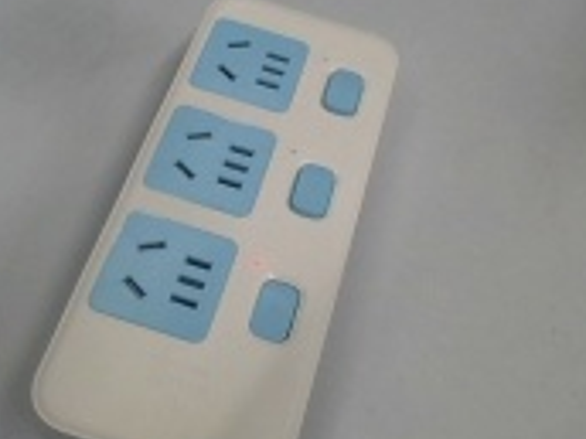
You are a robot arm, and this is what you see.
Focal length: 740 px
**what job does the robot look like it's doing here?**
probably pressing a switch or picking up the object, though no action is visible yet

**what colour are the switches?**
light blue

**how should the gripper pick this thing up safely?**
grip it by the sides of the casing and keep clear of the socket slots.

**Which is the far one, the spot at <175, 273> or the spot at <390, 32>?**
The spot at <390, 32>

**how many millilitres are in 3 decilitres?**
there are 300 millilitres in 3 decilitres.

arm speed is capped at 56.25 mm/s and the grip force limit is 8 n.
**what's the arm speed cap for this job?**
the arm speed is capped at 56.25 mm/s.

